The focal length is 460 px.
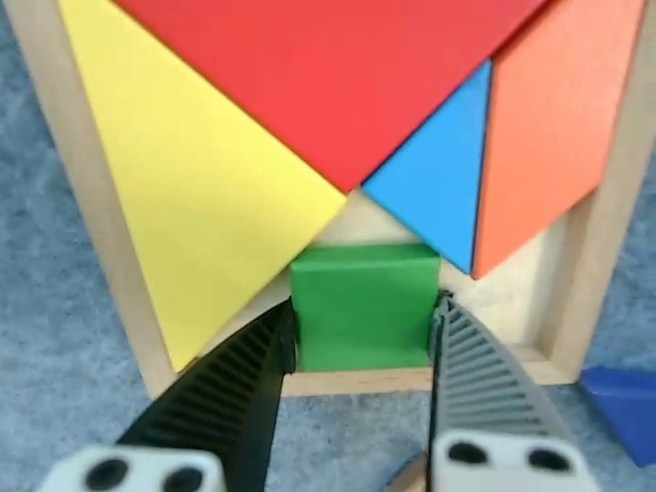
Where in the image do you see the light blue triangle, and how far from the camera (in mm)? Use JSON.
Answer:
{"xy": [436, 174], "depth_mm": 93}

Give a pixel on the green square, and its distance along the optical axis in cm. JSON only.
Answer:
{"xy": [360, 293], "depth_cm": 10.8}

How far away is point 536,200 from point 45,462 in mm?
171

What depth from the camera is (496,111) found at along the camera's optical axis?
0.086 meters

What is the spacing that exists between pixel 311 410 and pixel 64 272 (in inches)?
3.12

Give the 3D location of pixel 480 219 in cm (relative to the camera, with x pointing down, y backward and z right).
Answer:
(-0.6, -9.9, 3.2)

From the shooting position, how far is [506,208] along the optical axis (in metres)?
0.097

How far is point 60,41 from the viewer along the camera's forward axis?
3.20 inches

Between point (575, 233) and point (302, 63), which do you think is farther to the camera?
point (575, 233)

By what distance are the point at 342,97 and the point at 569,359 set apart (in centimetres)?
9.0

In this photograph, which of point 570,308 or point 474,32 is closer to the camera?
point 474,32

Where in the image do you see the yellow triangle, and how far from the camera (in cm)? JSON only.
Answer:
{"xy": [196, 204], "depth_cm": 9.6}

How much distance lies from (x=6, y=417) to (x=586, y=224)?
17.3cm

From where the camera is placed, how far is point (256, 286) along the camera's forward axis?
0.106 meters

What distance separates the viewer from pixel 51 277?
11.7cm

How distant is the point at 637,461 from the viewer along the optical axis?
0.469 feet

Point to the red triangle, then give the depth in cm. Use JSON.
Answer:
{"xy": [328, 72], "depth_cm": 8.3}

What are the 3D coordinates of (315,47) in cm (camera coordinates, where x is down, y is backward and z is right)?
(-3.4, -8.0, -0.2)

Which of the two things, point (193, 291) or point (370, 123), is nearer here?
point (370, 123)

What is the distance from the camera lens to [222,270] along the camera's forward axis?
104 mm

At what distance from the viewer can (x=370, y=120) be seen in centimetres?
8.7
